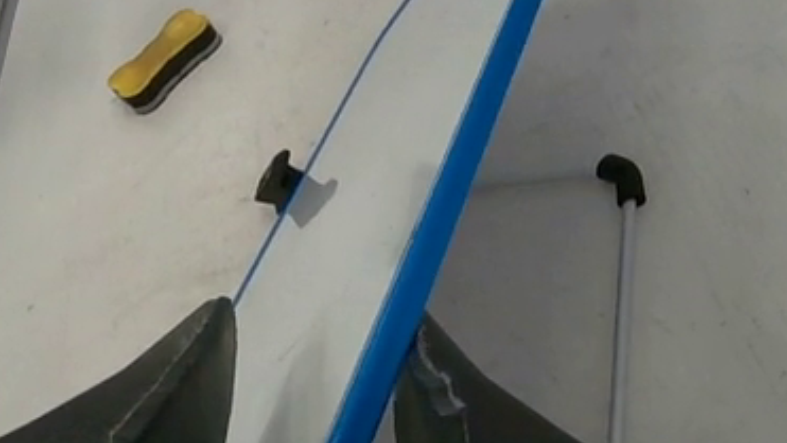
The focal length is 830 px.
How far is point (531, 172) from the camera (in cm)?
35.3
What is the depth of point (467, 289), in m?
0.33
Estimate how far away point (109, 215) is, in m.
0.47
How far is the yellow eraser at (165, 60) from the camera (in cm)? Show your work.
Actual size: about 7.2 cm
Edges: (124, 100), (208, 19)
Apparent size = sqrt((208 - 124)^2 + (100 - 19)^2) = 117 px
Depth = focal length * actual size / apparent size = 830 * 7.2 / 117 = 51.1 cm
